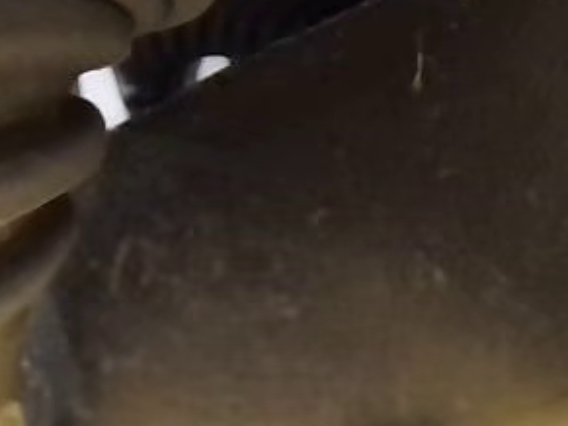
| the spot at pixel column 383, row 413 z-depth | 89 millimetres |
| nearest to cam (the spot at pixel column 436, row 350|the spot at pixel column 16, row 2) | The spot at pixel column 16, row 2 |
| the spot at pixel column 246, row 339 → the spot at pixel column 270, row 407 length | 11 millimetres |
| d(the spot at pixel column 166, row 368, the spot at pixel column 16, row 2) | 53 millimetres |
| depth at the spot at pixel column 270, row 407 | 85 millimetres |
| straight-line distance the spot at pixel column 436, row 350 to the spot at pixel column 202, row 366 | 35 millimetres |
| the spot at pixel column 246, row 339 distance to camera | 84 millimetres |
